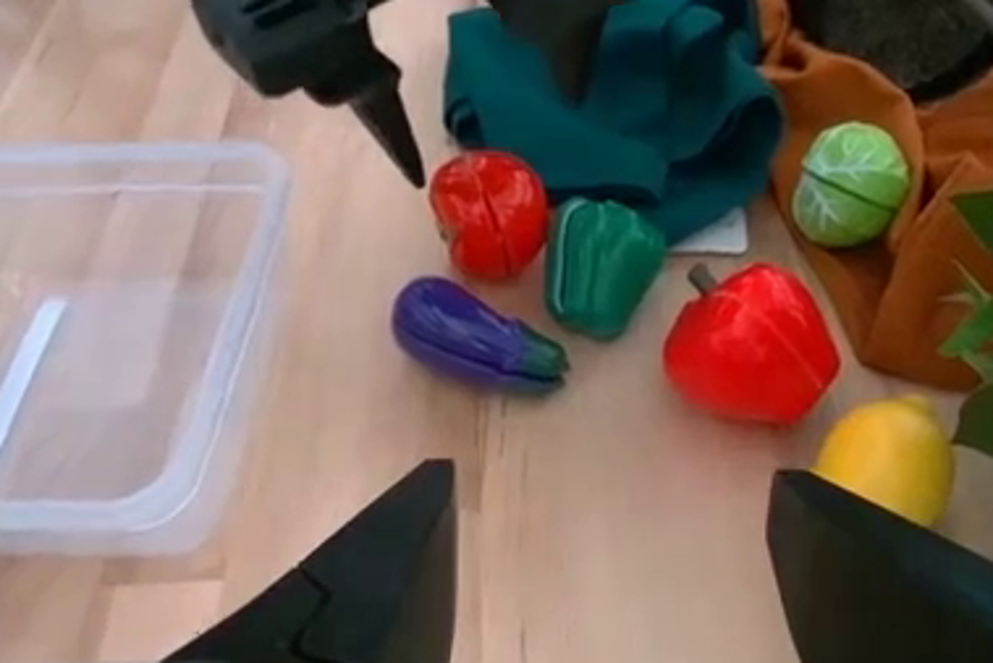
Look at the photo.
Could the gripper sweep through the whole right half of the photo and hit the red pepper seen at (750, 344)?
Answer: Yes
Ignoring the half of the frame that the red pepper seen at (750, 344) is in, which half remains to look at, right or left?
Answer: Left
